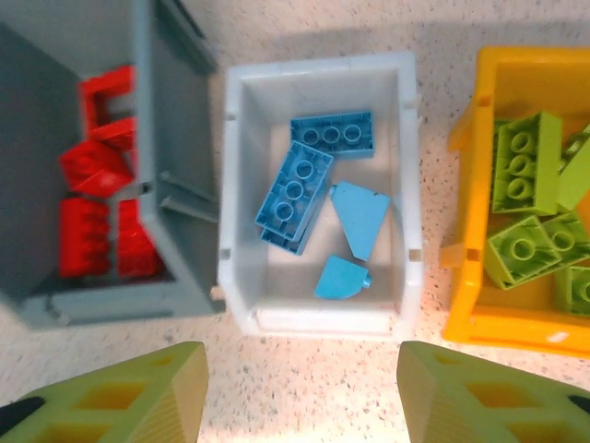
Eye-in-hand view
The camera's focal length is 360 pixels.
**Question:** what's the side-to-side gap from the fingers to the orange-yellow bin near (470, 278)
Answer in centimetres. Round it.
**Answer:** right 9

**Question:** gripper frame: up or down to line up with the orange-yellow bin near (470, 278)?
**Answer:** down

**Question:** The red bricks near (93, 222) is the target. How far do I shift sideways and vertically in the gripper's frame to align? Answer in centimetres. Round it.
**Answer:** left 17, down 6

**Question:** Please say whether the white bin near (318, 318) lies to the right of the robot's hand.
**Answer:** Yes.

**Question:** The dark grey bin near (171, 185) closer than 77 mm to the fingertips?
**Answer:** No.

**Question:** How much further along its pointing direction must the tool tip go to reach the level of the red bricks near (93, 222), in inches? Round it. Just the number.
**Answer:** 8

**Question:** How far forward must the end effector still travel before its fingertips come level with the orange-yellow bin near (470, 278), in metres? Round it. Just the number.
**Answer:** 0.09

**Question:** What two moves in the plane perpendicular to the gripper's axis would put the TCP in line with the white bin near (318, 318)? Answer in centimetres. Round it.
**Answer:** right 1, down 9

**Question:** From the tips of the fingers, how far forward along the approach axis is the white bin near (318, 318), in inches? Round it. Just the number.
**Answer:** 5

